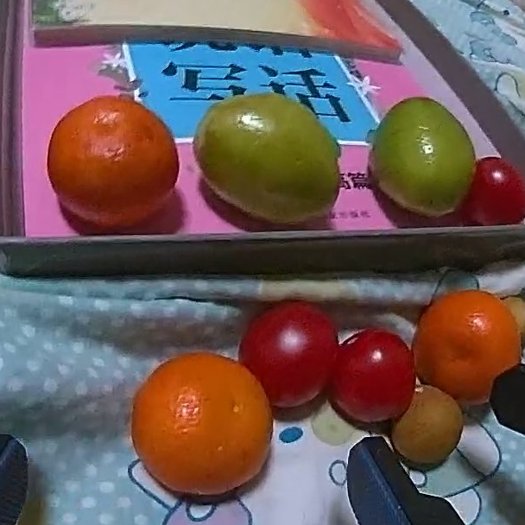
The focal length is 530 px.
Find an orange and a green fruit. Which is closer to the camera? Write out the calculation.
Orange: at (200, 413), depth ~ 12.8 cm
Green fruit: at (262, 151), depth ~ 15.7 cm
Depths: 12.8 < 15.7
Closer to the camera: orange
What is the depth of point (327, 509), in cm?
14.6
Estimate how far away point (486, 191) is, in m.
0.190
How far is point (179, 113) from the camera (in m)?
0.207
